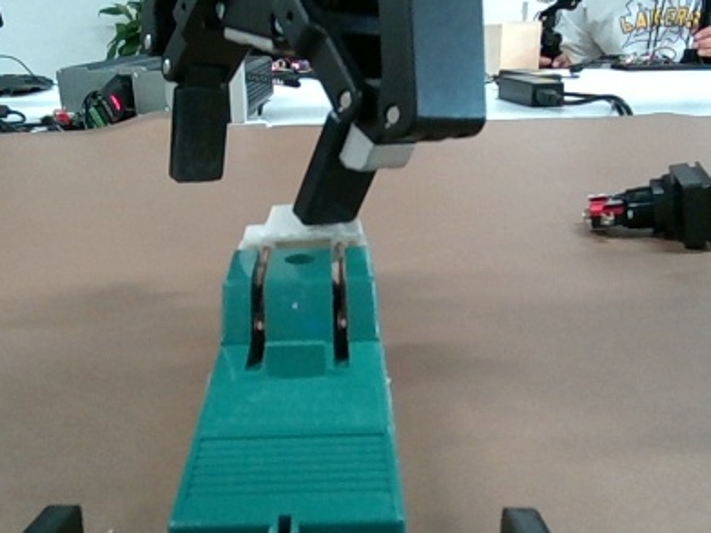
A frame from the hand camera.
Give me the range from the camera to the point at 525,125. I need it in millimetres. Answer in a sentence.
Answer: The distance from the camera to the point at 525,125 is 712 millimeters.
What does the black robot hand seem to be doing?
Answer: Reaching for or touching the teal device
Need depth of the point at 109,198 from the camera. I need it in millimetres. Answer in a sentence.
Answer: Along the camera's viewing axis, the point at 109,198 is 457 millimeters out.
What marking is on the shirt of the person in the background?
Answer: Lakers lettering
camera to the point at 514,249 distance pls
I need it in millimetres. Answer in a sentence.
Answer: The image puts the point at 514,249 at a depth of 358 millimeters.
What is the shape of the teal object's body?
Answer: It is a long, blocky shape that looks narrower toward its far end.
